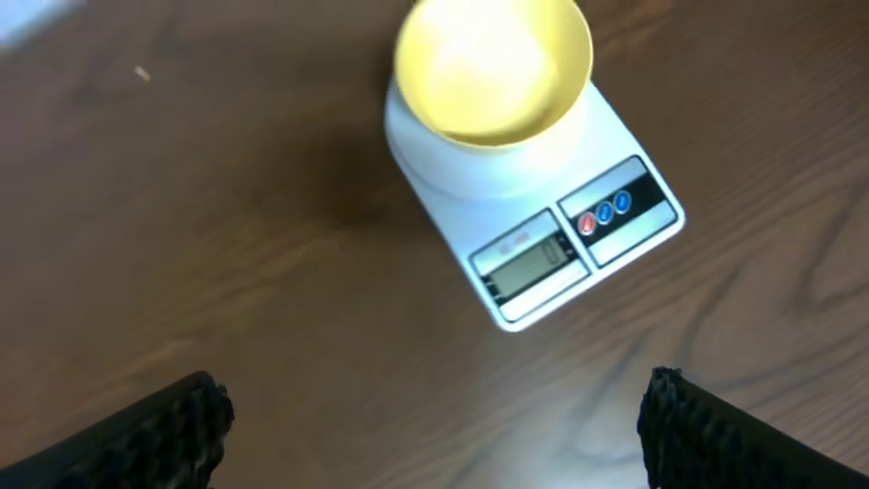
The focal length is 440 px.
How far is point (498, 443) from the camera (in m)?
0.303
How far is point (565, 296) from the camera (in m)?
0.303
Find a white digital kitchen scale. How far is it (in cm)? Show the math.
Position in the image: (550, 209)
Edges: (434, 220), (611, 109)
Apparent size = sqrt((611 - 434)**2 + (220 - 109)**2) = 209 px
Real size ~ 14.9 cm
Distance = focal length * real size / apparent size = 440 * 14.9 / 209 = 31.4 cm
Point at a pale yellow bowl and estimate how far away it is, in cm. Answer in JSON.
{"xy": [493, 55], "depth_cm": 30.0}
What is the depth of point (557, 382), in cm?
30.6
